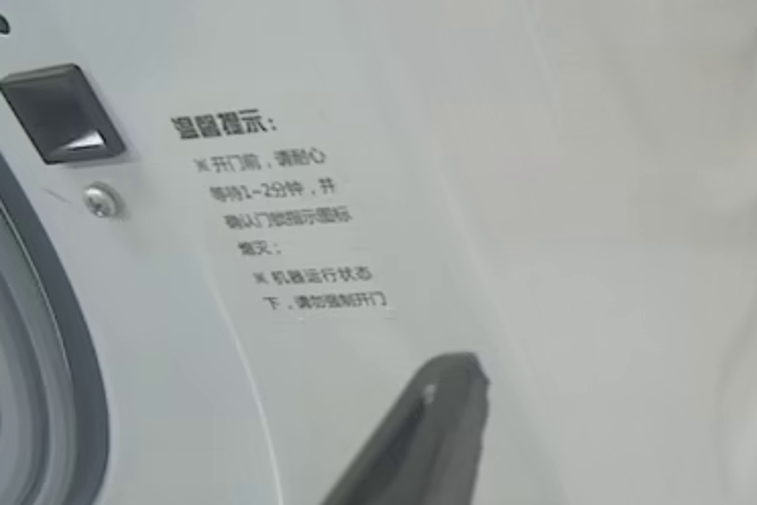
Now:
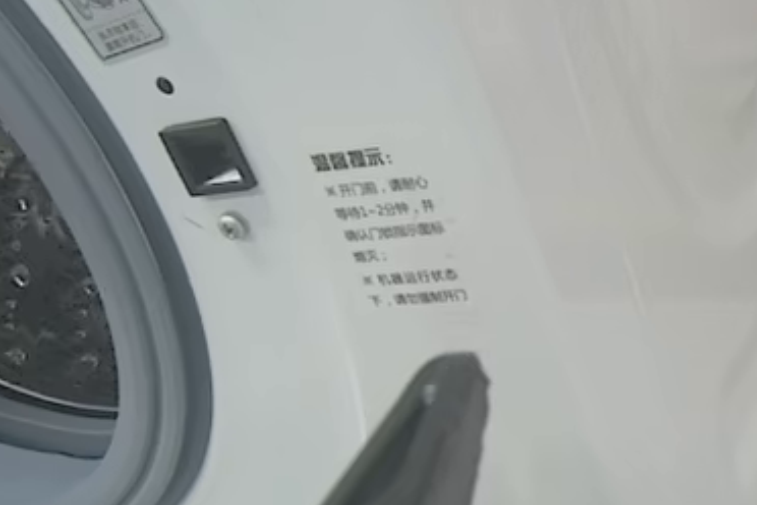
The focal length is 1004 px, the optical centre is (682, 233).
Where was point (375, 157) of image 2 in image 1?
[254, 122]
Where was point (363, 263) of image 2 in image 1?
[252, 257]
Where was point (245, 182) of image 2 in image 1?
[109, 147]
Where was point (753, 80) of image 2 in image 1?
out of view
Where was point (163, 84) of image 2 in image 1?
out of view
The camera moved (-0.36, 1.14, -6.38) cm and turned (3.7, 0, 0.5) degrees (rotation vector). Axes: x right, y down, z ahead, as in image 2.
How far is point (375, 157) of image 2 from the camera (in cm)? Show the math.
Match in image 1: (254, 122)
Lens distortion: small
With the camera's turn undone = (254, 122) rotated by (-3.7, 0, -0.5) degrees = (255, 191)
Disparity in x = 255 − 375 = -120 px
Pixels from centre = 255 − 682 = -427 px
Depth = (focal length × move right − pixels from centre × move ahead) ÷ disparity = (1004 × (-0.36) − (-427) × (-6.38)) ÷ (-120) = (-361.44 − 2724.26) ÷ (-120) = -3085.7 ÷ (-120) = 25.7 cm
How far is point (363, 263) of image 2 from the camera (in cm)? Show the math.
Match in image 1: (252, 257)
Lens distortion: small
With the camera's turn undone = (252, 257) rotated by (-3.7, 0, -0.5) degrees = (251, 326)
Disparity in x = 251 − 363 = -112 px
Pixels from centre = 251 − 682 = -431 px
Depth = (focal length × move right − pixels from centre × move ahead) ÷ disparity = (1004 × (-0.36) − (-431) × (-6.38)) ÷ (-112) = (-361.44 − 2749.78) ÷ (-112) = -3111.22 ÷ (-112) = 27.8 cm
